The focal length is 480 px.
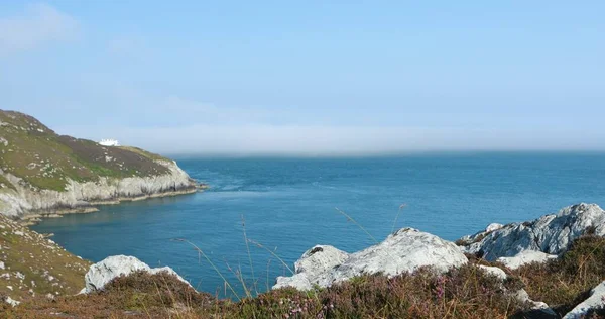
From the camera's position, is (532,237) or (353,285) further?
(532,237)

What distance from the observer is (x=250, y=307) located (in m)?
7.23

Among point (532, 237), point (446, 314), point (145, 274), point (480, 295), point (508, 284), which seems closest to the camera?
point (446, 314)

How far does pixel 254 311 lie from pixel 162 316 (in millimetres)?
2440

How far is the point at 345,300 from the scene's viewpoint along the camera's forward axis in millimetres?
6410

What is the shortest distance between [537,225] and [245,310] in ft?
56.9

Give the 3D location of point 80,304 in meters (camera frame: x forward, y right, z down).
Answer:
(11.90, -5.48, 3.57)

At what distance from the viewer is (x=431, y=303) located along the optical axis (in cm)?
588

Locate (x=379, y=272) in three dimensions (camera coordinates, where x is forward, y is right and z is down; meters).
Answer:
(9.09, 1.45, 2.12)

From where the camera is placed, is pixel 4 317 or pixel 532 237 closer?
pixel 4 317

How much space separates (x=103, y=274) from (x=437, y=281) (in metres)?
14.6

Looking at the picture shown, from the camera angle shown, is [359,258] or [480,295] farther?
[359,258]

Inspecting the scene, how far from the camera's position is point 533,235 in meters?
20.1

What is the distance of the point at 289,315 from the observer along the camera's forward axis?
252 inches

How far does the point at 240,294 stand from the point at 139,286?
3113 cm

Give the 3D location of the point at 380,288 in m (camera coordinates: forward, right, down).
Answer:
(6.74, 1.09, 1.80)

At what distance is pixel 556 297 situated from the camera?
25.0 ft

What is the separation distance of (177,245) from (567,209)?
2612 inches

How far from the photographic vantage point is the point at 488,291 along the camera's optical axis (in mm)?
6805

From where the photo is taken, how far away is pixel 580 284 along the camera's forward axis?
8297 mm

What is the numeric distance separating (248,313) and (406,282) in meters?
2.35

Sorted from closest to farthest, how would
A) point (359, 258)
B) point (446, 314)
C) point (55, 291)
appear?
point (446, 314), point (359, 258), point (55, 291)

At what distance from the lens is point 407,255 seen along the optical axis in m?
10.5
